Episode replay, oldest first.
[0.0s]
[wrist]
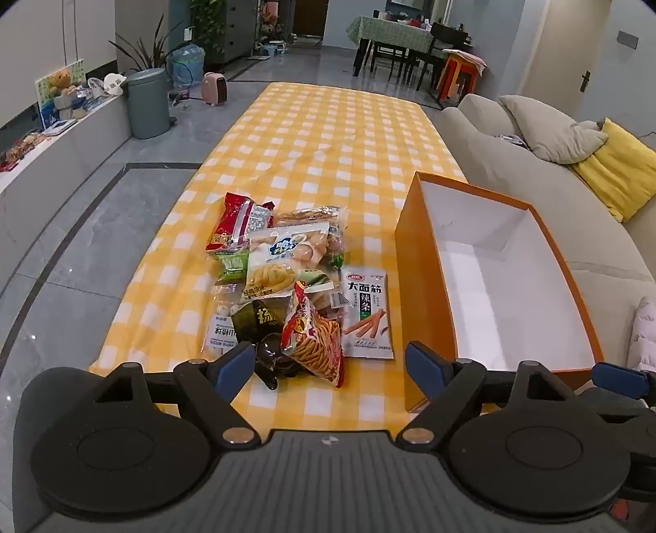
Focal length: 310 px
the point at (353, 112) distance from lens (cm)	84.6
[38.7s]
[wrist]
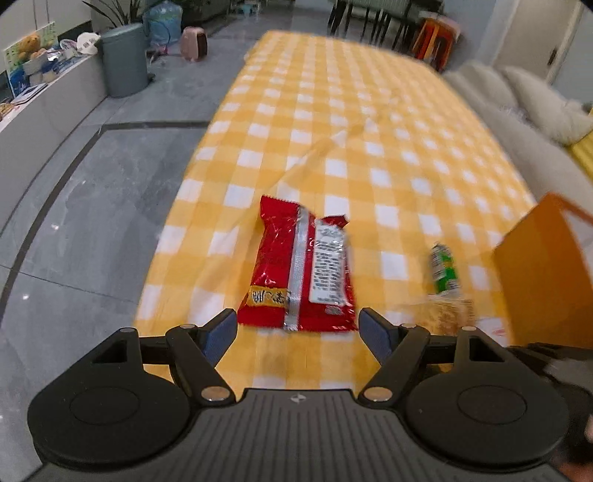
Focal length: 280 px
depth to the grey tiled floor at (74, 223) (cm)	67.9
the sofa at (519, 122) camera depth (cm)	69.0
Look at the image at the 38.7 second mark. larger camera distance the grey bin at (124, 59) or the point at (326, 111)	grey bin at (124, 59)
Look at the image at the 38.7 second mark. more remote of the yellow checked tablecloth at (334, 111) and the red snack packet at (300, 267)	yellow checked tablecloth
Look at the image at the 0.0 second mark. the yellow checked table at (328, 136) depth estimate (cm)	70.2
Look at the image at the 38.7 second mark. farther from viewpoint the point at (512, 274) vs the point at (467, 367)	point at (512, 274)
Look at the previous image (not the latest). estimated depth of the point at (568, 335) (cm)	29.8
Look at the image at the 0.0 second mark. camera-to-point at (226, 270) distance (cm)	34.8
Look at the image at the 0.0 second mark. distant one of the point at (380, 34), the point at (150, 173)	point at (380, 34)
